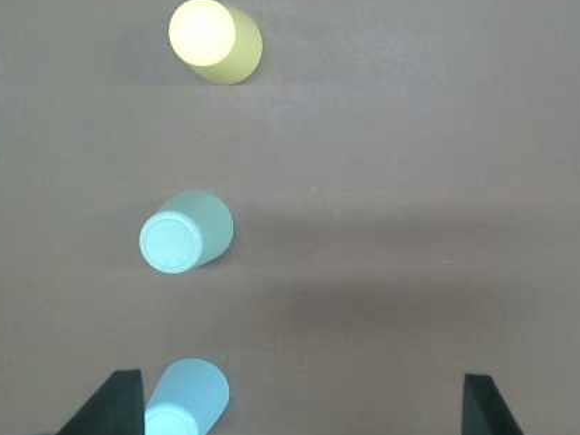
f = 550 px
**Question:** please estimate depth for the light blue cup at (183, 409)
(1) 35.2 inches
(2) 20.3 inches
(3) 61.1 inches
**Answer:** (2)

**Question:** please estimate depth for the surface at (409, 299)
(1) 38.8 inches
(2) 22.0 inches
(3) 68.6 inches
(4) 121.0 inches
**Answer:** (2)

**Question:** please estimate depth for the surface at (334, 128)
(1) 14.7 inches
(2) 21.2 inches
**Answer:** (2)

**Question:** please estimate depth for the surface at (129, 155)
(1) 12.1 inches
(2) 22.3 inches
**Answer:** (2)

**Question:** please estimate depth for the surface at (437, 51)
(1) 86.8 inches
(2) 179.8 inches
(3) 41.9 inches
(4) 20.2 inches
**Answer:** (4)

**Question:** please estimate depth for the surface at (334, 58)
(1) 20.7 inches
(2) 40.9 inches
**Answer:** (1)

